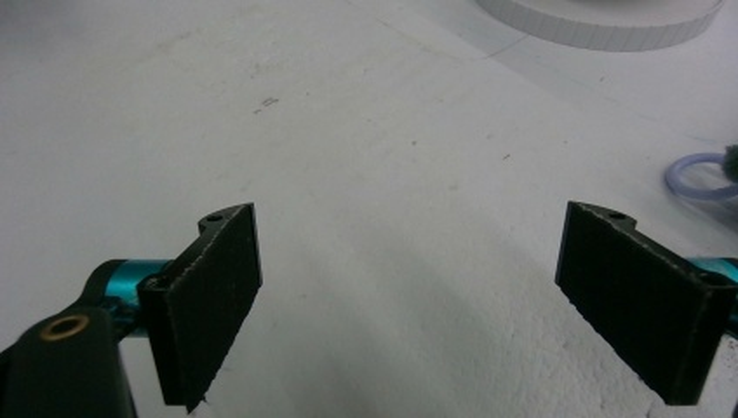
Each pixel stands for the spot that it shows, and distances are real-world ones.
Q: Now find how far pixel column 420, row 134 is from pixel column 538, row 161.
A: 0.06 metres
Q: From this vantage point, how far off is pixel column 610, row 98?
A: 0.20 metres
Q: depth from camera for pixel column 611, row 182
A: 0.17 metres
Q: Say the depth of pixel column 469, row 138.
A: 0.19 metres
